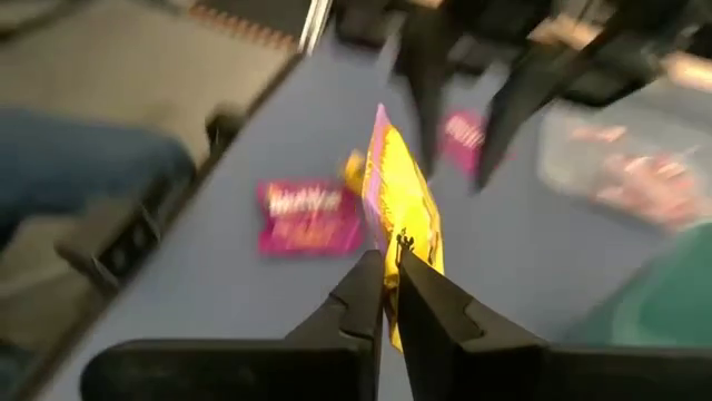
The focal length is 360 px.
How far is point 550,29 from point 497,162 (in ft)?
0.26

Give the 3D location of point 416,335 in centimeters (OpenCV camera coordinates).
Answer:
(1.3, 3.0, 8.2)

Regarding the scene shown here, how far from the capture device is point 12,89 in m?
1.42

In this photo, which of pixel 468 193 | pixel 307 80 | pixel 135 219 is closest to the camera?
pixel 135 219

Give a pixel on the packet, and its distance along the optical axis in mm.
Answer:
(403, 223), 117 mm

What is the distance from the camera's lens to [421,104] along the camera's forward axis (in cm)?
19.8

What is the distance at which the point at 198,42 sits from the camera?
173.0cm

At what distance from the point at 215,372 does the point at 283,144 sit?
31.6 cm

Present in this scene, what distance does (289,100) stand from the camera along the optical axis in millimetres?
373

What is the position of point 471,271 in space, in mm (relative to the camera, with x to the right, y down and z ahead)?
(90, 55, 289)

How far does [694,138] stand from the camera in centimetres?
41.8

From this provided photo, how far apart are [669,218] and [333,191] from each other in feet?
1.06

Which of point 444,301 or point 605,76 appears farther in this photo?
point 605,76

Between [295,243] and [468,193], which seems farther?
[468,193]

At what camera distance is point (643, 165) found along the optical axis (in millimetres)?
353

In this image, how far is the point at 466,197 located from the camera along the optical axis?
0.33 meters

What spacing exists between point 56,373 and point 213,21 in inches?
79.66

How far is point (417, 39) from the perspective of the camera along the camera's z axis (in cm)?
19.0
